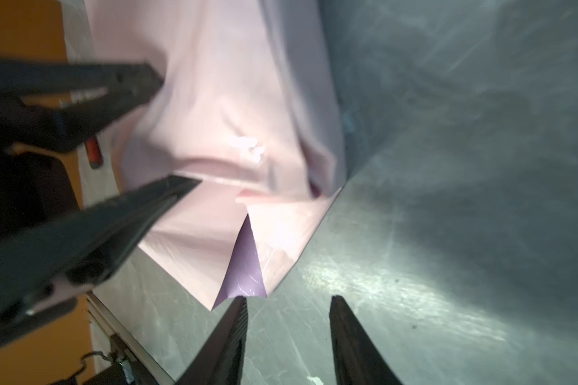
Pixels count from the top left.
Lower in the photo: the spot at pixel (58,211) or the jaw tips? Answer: the jaw tips
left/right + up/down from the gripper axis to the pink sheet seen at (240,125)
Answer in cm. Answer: 1.4cm left, 6.9cm up
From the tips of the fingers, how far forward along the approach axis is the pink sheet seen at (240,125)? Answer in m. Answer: 0.012m
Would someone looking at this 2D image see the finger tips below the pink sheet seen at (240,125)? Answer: yes
